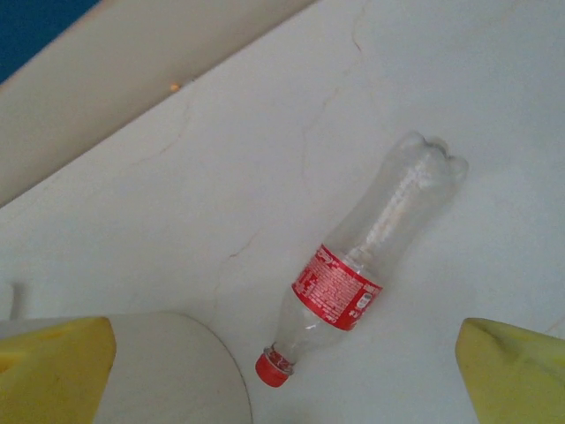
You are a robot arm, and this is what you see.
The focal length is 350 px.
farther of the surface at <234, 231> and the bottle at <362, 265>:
the surface at <234, 231>
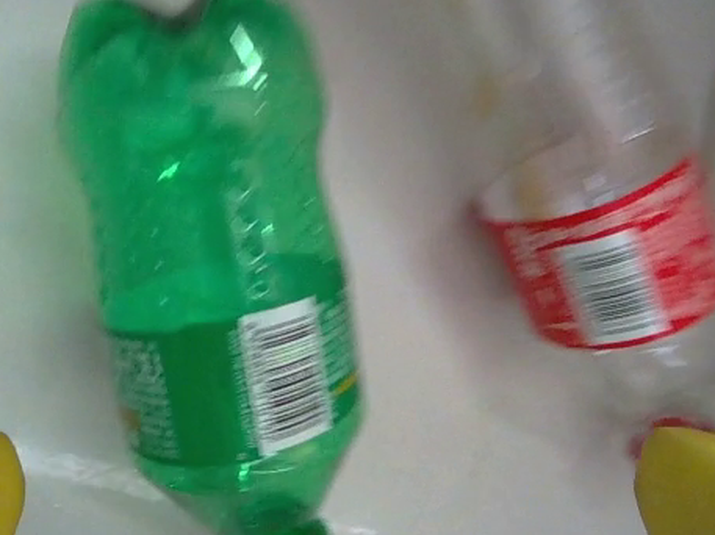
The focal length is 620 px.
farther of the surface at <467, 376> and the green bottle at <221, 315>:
the surface at <467, 376>
